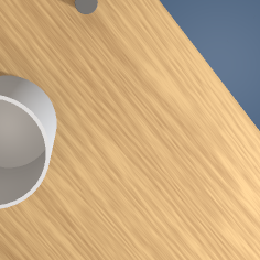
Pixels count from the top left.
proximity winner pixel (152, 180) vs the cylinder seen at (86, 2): the cylinder seen at (86, 2)
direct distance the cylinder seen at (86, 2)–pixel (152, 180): 7.5 inches
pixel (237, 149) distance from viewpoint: 20.2 inches
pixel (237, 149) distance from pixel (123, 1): 6.8 inches
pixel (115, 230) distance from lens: 20.6 inches
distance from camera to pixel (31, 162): 19.4 inches
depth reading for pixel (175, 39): 19.0 inches
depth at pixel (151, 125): 19.7 inches
